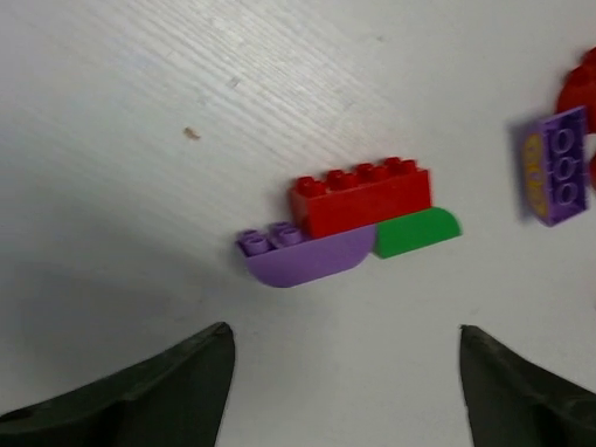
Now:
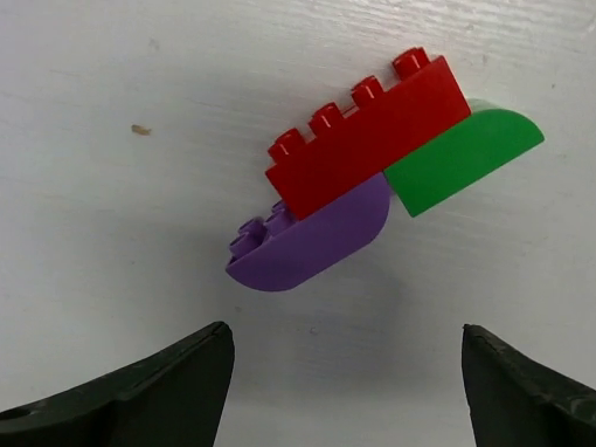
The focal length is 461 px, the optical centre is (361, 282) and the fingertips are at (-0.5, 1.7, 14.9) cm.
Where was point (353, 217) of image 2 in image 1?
[349, 247]
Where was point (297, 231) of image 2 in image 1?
[310, 245]
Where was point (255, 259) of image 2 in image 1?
[273, 257]
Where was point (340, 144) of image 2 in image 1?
[356, 198]
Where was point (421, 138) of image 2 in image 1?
[403, 211]
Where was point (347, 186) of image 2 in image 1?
[352, 226]
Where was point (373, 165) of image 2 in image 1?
[371, 218]
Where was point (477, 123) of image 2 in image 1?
[434, 213]
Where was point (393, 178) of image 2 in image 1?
[380, 230]
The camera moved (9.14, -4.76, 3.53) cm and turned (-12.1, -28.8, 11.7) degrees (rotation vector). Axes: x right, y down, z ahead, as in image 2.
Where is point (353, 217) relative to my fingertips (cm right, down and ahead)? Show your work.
In image 1: (349, 247)
Lens distortion: small
Corrected for the turn = (349, 247) rotated by (12.1, 28.8, -11.7) degrees = (583, 111)
Disparity in x = 583 - 353 = 230 px
Pixels from centre = 583 - 361 = 222 px
Depth = (focal length · move right - pixels from centre · move ahead) / disparity = (461 · 9.14 - 222 · 3.53) / 230 = (4213.54 - 783.66) / 230 = 3429.88 / 230 = 14.9 cm
Right of the camera = (x - centre x) · depth / focal length = (353 - 361) · 14.9 / 461 = -0.3 cm
Down from the camera = (y - centre y) · depth / focal length = (217 - 282) · 14.9 / 461 = -2.1 cm
From the fingertips = (right, down, depth) - fingertips = (-0.3, -2.1, 14.9) - (-0.5, 1.7, 14.9) = (0.2, -3.8, 0.0) cm
Between the fingers? no
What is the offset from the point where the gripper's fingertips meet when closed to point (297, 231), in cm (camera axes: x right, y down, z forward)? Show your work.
In image 1: (310, 245)
Lens distortion: small
Corrected for the turn = (310, 245) rotated by (12.1, 28.8, -11.7) degrees = (535, 123)
Disparity in x = 535 - 297 = 238 px
Pixels from centre = 535 - 361 = 174 px
Depth = (focal length · move right - pixels from centre · move ahead) / disparity = (461 · 9.14 - 174 · 3.53) / 238 = (4213.54 - 614.22) / 238 = 3599.32 / 238 = 15.1 cm
Right of the camera = (x - centre x) · depth / focal length = (297 - 361) · 15.1 / 461 = -2.1 cm
Down from the camera = (y - centre y) · depth / focal length = (231 - 282) · 15.1 / 461 = -1.7 cm
From the fingertips = (right, down, depth) - fingertips = (-2.1, -1.7, 15.1) - (-0.5, 1.7, 14.9) = (-1.6, -3.4, 0.2) cm
Between the fingers? no
